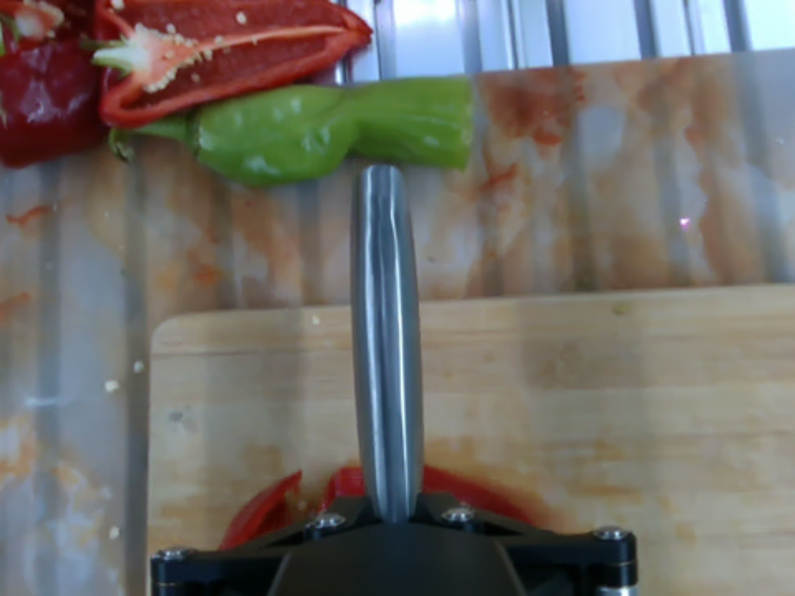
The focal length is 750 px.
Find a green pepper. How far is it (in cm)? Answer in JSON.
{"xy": [274, 138], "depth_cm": 31.9}
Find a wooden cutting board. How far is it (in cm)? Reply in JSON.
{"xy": [698, 416], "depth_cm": 29.9}
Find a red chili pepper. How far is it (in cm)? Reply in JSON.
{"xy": [24, 96], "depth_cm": 31.6}
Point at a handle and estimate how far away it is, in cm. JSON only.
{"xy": [385, 297], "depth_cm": 15.9}
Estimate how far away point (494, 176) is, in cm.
33.9
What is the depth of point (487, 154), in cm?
34.0
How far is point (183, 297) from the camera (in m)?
0.339
